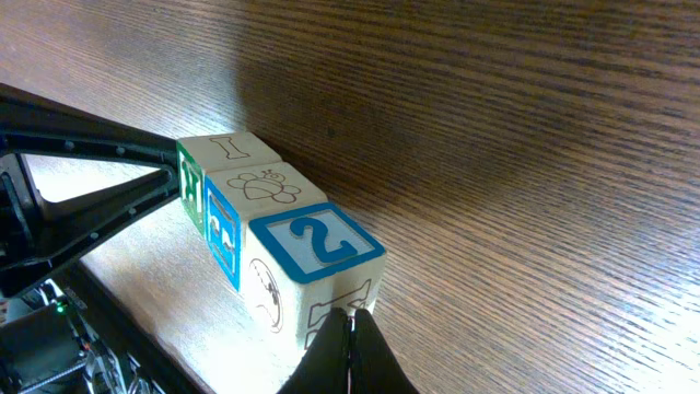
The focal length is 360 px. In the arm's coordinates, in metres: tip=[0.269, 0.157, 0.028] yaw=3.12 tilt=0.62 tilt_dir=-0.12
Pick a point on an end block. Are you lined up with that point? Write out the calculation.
End block: pixel (317, 246)
Spot straight below the gripper: (410, 263)
Offset right in the image: about -0.011 m
Offset up in the image: about 0.020 m
Image right, in the arm's axes = (cos(yaw), sin(yaw)) = (cos(3.12), sin(3.12)) = (-1.000, 0.022)
Image up, in the arm's axes = (-sin(yaw), cos(yaw)) = (-0.022, -1.000)
Move = offset right * image right + offset up * image up = -0.011 * (-1.000, 0.022) + 0.020 * (-0.022, -1.000) = (0.011, -0.020) m
Goal = tip + move = (0.269, 0.157) + (0.011, -0.020) = (0.280, 0.137) m
Length of the move = sqrt(0.011^2 + (-0.020)^2) = 0.023 m
Lined up (within 0.02 m)? 0.023 >= 0.02, so no
